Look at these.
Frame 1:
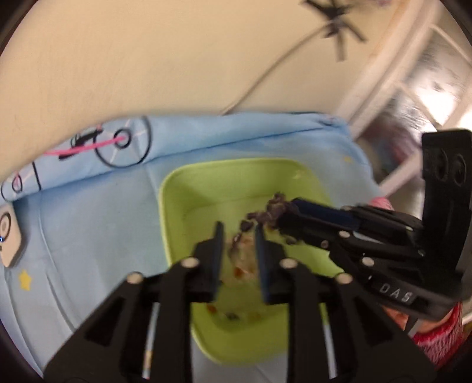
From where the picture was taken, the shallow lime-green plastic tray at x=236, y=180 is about 193 mm away.
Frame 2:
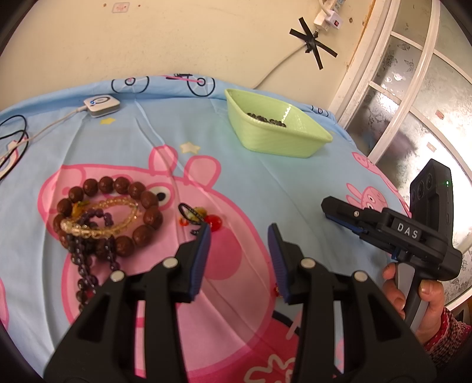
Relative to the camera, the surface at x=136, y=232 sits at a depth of 117 mm.
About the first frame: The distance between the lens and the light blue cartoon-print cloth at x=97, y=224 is 144 mm.
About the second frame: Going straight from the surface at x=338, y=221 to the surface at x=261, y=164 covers 127 mm.
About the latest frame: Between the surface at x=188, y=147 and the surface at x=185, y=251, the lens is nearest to the surface at x=185, y=251.
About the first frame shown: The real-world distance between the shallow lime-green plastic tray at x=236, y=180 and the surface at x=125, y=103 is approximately 157 mm.
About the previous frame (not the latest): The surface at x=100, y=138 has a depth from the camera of 148 mm.
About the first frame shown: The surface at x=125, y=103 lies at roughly 162 mm from the camera.
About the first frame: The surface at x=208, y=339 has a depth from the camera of 93 mm.
